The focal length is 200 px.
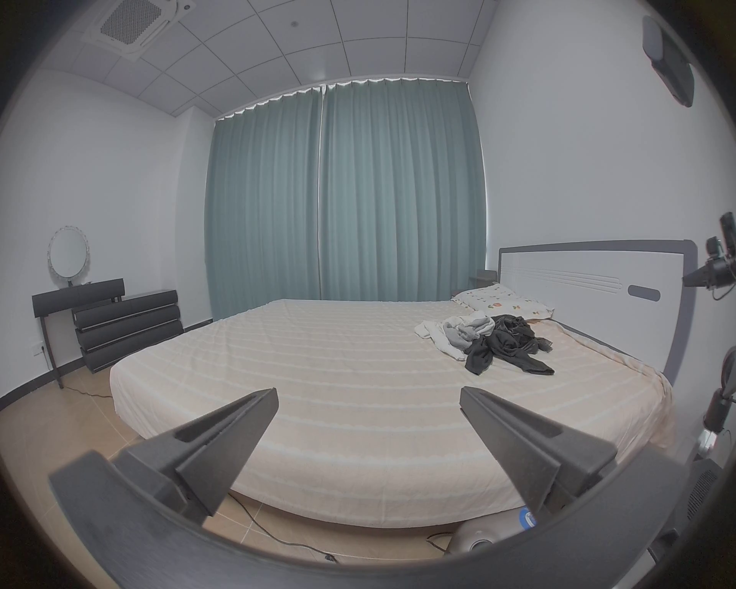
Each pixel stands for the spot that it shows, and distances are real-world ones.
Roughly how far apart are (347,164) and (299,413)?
6.993ft

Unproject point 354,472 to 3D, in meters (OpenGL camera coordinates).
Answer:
(-0.023, -0.311, -0.274)

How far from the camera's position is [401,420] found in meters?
0.387

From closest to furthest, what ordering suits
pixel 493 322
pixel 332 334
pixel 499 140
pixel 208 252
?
pixel 493 322 < pixel 332 334 < pixel 499 140 < pixel 208 252

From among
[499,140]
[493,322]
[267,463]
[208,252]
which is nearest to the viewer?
[267,463]

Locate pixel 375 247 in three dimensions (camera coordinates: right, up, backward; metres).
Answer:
(0.080, 0.464, -1.932)

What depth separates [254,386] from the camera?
48.7 centimetres

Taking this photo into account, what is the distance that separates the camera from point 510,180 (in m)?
1.242

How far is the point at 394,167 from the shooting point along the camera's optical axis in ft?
5.817

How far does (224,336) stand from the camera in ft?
2.718

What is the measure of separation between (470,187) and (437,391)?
2.029 metres

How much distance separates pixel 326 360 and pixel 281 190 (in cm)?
201.3

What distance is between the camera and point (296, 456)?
292 millimetres

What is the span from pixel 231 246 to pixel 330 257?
1.290m

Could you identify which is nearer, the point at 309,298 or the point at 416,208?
the point at 416,208

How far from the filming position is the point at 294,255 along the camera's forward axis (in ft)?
6.640

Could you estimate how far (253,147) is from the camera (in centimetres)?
185.3

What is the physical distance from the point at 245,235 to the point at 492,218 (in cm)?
265.3

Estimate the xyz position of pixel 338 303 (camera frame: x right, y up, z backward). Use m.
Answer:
(-0.238, -0.080, -1.616)

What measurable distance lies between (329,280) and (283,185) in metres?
1.172

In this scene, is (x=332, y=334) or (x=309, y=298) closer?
(x=332, y=334)

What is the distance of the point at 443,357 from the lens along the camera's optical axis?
2.161 ft

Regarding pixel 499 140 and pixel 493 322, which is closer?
pixel 493 322
